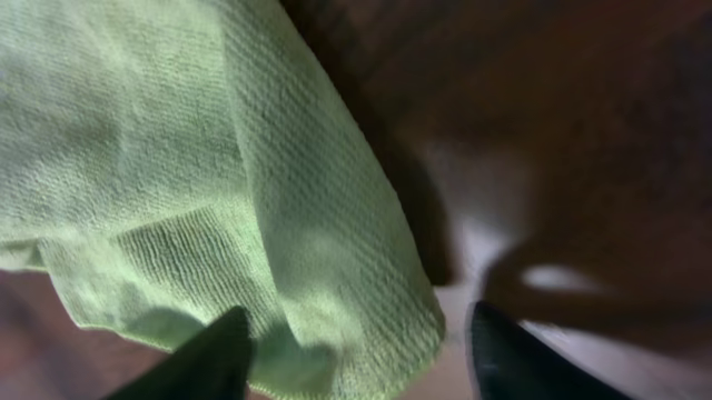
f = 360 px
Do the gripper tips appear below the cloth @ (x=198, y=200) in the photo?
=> yes
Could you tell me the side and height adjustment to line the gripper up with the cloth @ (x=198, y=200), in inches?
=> 2 inches left, 1 inch up
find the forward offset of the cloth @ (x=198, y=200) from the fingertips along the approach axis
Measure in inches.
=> 2 inches
